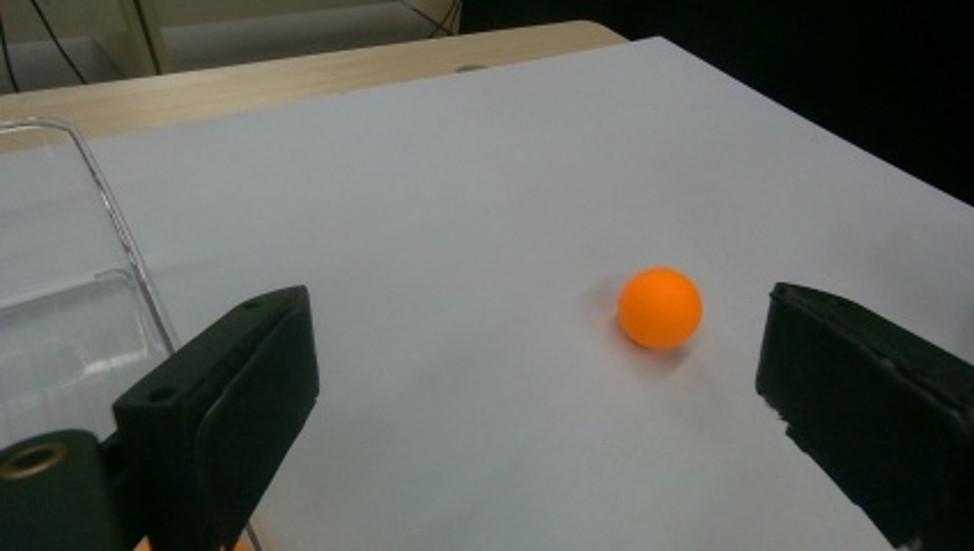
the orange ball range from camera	23.2 centimetres
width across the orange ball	3.9 centimetres
